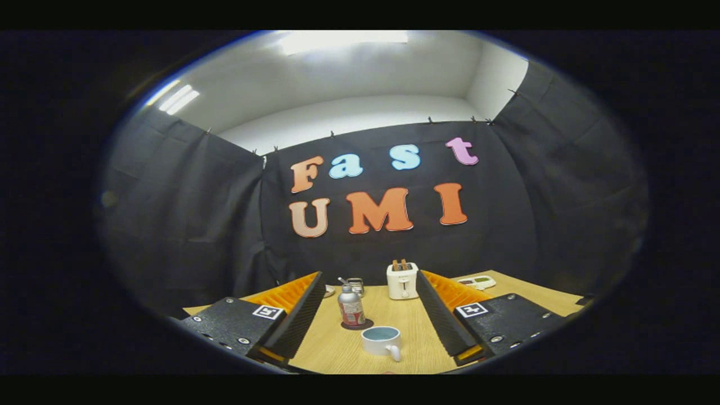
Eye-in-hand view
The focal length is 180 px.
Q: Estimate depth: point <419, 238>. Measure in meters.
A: 1.019 m
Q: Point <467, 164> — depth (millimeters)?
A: 1001 mm
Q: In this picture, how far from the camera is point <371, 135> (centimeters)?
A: 121.7 cm
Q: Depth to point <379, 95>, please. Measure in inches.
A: 57.6 in
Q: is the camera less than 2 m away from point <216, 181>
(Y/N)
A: Y
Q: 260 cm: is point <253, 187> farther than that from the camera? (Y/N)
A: N
